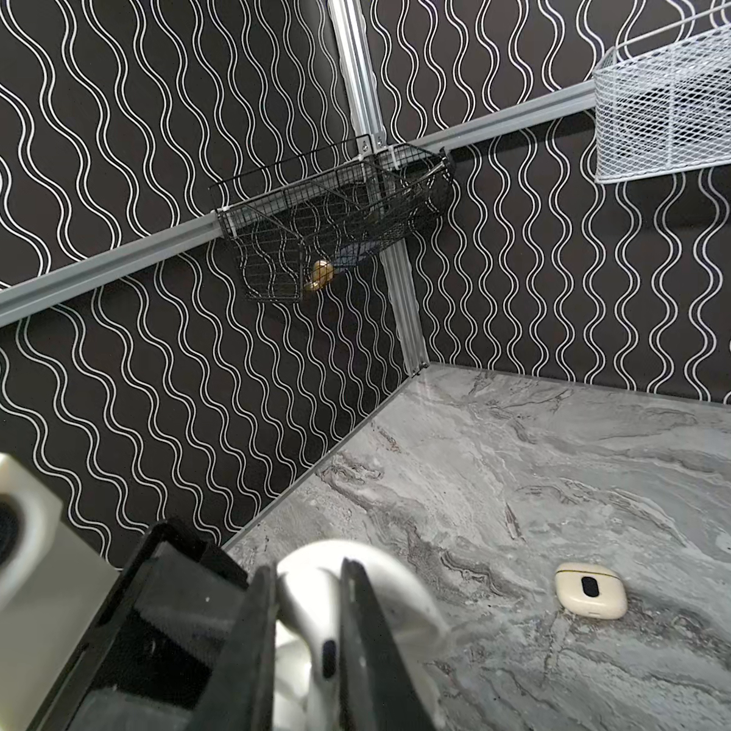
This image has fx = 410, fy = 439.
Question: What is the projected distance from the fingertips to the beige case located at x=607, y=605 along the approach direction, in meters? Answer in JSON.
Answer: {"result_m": 0.160}

